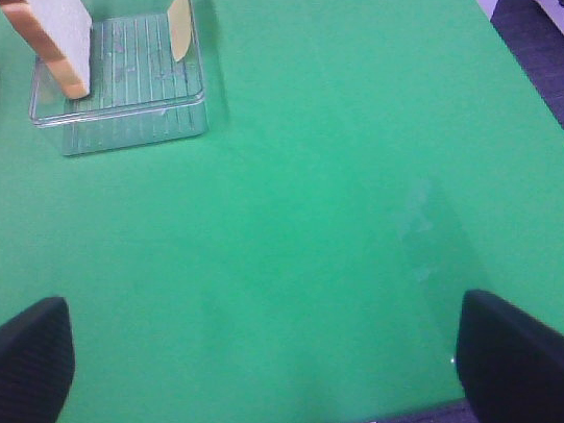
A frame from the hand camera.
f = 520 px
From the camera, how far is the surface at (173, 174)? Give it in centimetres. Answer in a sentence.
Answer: From where the picture was taken, the surface at (173, 174) is about 40.6 centimetres away.
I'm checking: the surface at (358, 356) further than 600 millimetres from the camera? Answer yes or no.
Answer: no
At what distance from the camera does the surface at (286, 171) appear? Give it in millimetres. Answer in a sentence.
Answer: The surface at (286, 171) lies at roughly 406 millimetres from the camera.
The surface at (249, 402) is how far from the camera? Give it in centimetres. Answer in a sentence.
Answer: The camera sees the surface at (249, 402) at a depth of 31.2 centimetres.
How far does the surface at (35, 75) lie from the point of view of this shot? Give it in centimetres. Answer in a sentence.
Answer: The depth of the surface at (35, 75) is 41.8 centimetres.
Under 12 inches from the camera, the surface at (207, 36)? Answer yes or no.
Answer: no
